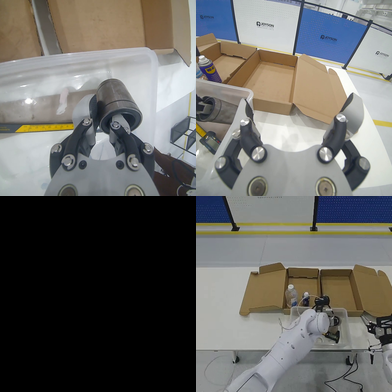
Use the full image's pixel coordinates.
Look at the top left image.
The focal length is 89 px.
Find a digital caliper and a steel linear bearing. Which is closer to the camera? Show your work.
Digital caliper: at (30, 127), depth ≈ 14.6 cm
Steel linear bearing: at (117, 100), depth ≈ 10.8 cm
Comparison: 10.8 < 14.6
Closer: steel linear bearing
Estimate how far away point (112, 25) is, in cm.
17.4
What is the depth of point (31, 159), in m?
0.164
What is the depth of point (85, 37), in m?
0.158
